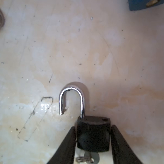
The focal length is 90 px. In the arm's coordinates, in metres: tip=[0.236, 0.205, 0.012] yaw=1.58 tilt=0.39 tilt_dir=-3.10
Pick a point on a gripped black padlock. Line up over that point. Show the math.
Gripped black padlock: at (93, 133)
Where the gripper would land: (91, 132)
Offset right in the image ~ 0.002 m
Offset up in the image ~ 0.006 m
Image right, in the arm's axes = (cos(yaw), sin(yaw)) = (cos(1.58), sin(1.58)) = (-0.009, 1.000)
Image up, in the arm's axes = (-sin(yaw), cos(yaw)) = (-1.000, -0.009)
Move = offset right * image right + offset up * image up = 0.002 * (-0.009, 1.000) + 0.006 * (-1.000, -0.009) = (-0.006, 0.002) m
Target = tip + move = (0.236, 0.205) + (-0.006, 0.002) = (0.230, 0.207) m
Distance to move = sqrt((-0.006)**2 + 0.002**2) = 0.006 m
Lined up already (within 0.02 m)? 0.006 < 0.02, so yes
